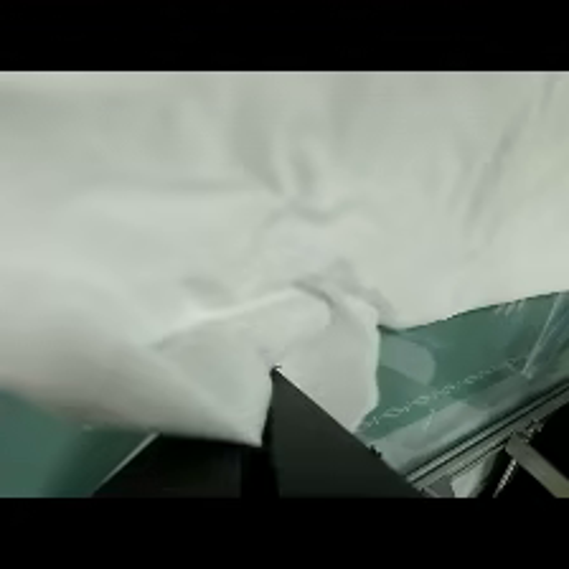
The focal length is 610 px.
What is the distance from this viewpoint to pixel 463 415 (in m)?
0.484

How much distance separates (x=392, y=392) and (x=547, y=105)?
185 mm

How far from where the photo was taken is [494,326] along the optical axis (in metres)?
0.437

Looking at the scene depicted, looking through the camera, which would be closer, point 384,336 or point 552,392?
point 384,336

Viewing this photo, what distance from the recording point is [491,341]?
44.9 centimetres

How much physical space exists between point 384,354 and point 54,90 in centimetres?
23.9

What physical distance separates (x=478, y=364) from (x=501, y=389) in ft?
0.277

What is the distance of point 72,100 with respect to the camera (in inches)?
6.16

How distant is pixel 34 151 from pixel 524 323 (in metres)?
0.424

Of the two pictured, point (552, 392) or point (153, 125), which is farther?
point (552, 392)

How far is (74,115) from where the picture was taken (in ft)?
0.521

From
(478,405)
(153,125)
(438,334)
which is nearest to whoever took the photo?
(153,125)

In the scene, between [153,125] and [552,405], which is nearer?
[153,125]

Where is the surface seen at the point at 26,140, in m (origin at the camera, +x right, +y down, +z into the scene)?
(-0.060, -0.039, 0.154)

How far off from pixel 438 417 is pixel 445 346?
77 mm

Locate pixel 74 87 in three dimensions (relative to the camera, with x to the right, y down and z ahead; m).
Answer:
(-0.048, -0.053, 0.155)

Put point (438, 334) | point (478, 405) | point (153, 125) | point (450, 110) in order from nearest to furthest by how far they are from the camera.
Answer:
point (153, 125) < point (450, 110) < point (438, 334) < point (478, 405)

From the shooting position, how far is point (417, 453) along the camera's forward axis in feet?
1.483

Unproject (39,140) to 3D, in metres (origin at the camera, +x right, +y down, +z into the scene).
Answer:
(-0.058, -0.039, 0.156)

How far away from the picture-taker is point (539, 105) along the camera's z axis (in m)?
0.329

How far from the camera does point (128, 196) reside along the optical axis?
180mm

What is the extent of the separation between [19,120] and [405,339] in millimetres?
253

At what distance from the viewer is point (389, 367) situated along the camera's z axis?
1.160 feet
